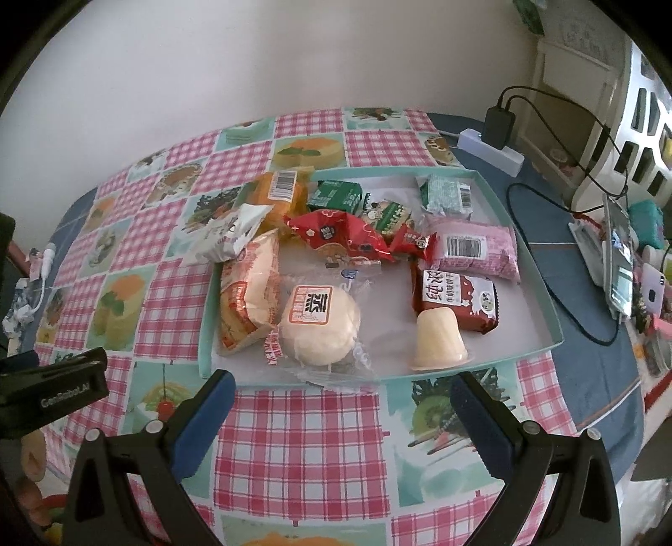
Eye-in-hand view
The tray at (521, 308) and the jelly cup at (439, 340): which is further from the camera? tray
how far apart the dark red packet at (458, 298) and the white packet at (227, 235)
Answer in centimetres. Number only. 18.4
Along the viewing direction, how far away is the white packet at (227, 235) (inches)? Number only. 7.2
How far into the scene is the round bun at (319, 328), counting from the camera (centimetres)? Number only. 15.4
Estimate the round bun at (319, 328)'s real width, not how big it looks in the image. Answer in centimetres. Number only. 4.8
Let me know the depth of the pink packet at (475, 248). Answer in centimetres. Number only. 19.7
